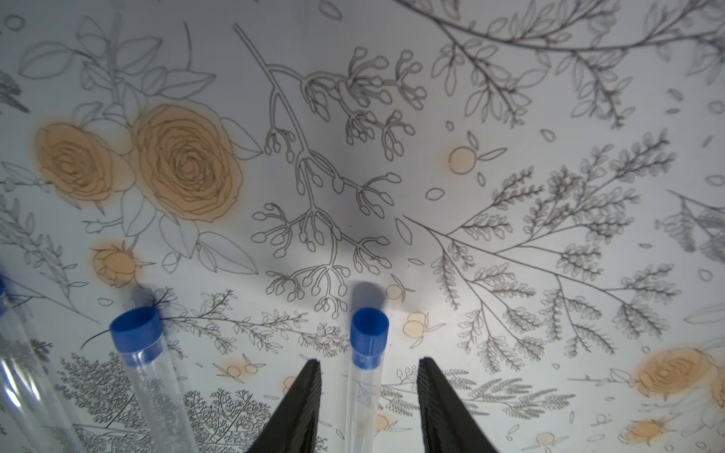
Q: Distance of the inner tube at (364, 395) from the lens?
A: Approximately 12.7 cm
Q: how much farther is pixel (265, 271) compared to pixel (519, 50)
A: Approximately 2.9 cm
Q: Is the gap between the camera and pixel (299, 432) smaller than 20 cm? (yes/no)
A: Yes
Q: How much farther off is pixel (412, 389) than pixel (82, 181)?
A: Approximately 3.1 cm
